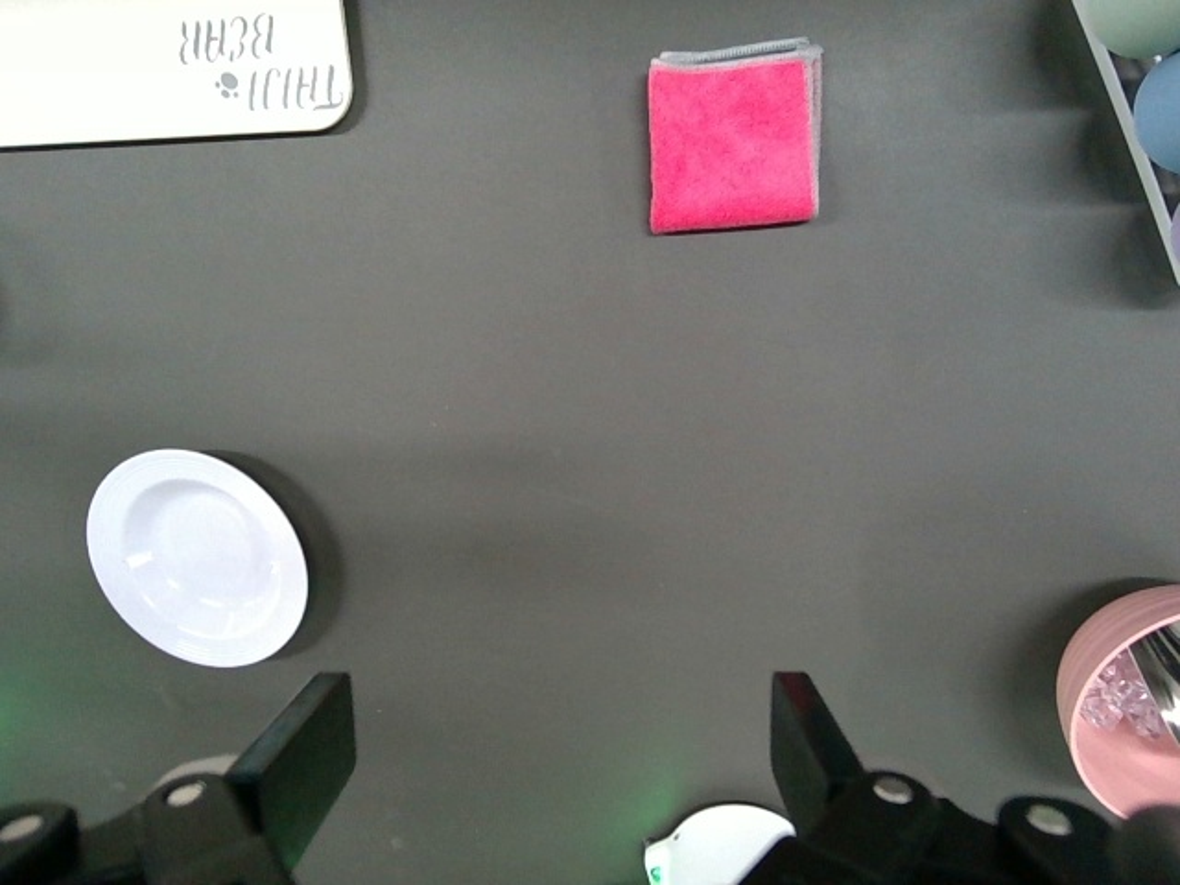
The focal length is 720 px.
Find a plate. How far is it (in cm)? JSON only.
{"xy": [196, 555], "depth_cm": 68.1}
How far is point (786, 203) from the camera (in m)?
0.508
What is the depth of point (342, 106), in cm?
54.7
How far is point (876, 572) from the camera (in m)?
0.591
